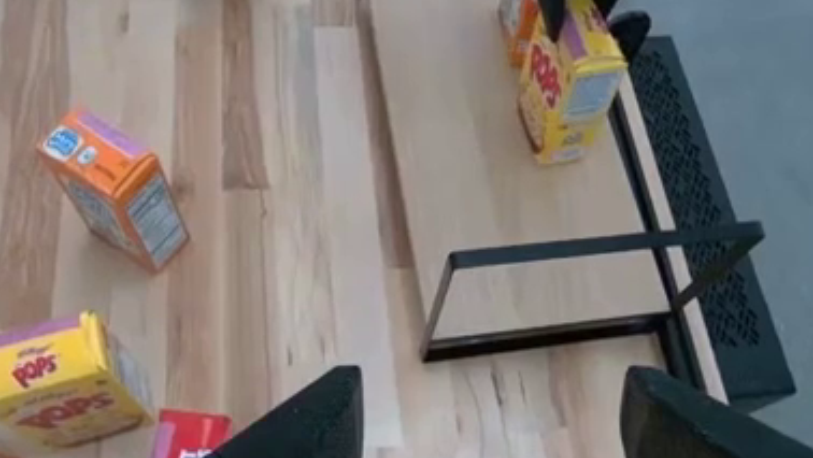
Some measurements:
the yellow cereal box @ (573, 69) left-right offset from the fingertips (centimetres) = right by 9
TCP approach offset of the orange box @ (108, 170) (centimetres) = 36
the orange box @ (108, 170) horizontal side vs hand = left
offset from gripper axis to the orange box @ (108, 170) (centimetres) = left by 22 / down by 4
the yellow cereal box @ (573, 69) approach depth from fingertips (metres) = 0.43
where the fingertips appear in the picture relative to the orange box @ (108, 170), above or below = below
